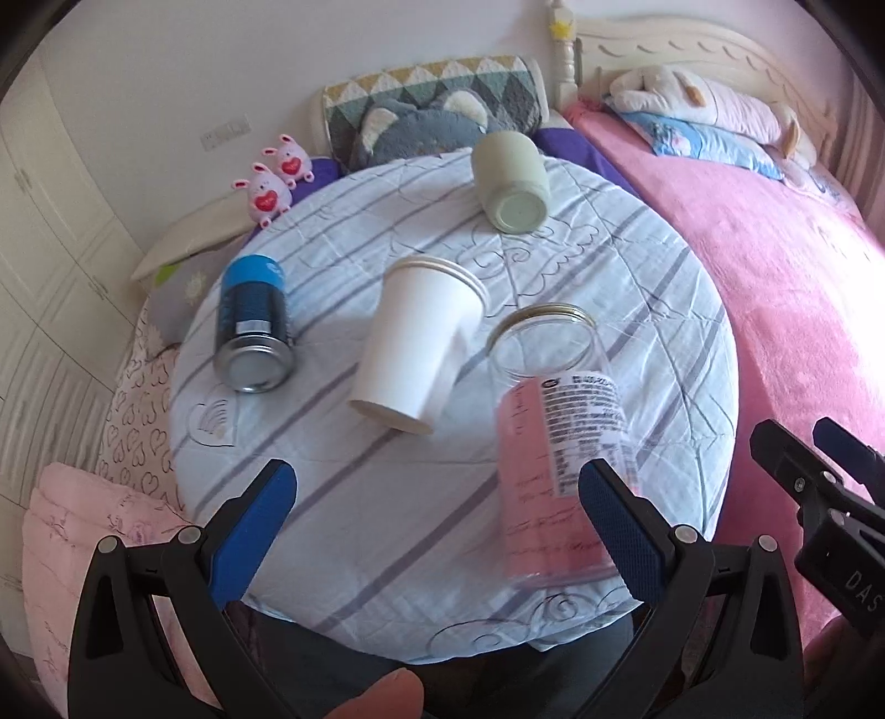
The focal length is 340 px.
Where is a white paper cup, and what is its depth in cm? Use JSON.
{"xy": [431, 308], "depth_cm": 18.9}
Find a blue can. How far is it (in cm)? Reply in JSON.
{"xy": [253, 353], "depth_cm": 21.3}
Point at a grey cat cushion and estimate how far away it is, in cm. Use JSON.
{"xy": [397, 130], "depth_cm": 76.2}
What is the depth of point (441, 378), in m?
0.187
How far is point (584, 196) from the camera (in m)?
0.322
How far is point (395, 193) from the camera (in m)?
0.381
